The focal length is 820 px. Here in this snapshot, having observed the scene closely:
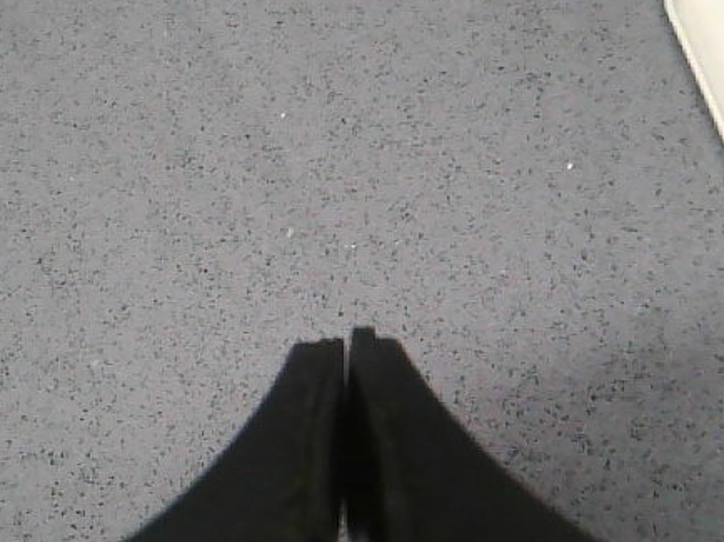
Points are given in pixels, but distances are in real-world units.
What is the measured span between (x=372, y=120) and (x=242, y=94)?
85 mm

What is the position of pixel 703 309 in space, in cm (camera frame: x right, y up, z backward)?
(14.5, -1.6, -35.5)

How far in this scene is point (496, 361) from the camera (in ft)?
1.22

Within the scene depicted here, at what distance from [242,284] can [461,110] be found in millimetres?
145

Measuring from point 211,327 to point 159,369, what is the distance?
0.03 metres

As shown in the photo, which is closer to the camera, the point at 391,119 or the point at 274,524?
the point at 274,524

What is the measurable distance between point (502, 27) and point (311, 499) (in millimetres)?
397

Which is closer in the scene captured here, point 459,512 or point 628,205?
point 459,512

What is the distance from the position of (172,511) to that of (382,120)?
374mm

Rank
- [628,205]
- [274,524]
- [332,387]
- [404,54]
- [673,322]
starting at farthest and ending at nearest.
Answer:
1. [404,54]
2. [628,205]
3. [673,322]
4. [332,387]
5. [274,524]

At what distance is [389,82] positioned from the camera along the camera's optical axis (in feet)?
1.46

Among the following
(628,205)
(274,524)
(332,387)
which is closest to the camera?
(274,524)

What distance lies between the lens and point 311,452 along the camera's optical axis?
89 mm

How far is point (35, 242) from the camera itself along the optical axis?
46.8cm

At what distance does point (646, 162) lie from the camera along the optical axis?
0.39 m

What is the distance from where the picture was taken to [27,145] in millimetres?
498

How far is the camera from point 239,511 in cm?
7.6

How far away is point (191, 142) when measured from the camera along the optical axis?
46.5 cm

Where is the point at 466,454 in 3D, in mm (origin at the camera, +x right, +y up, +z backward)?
(11, -19, -88)

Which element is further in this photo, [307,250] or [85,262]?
[85,262]

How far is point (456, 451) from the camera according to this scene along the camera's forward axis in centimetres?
8.9

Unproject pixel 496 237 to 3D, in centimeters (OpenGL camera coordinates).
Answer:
(6.4, 1.6, -39.3)

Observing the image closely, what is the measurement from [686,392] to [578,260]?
7.2 centimetres
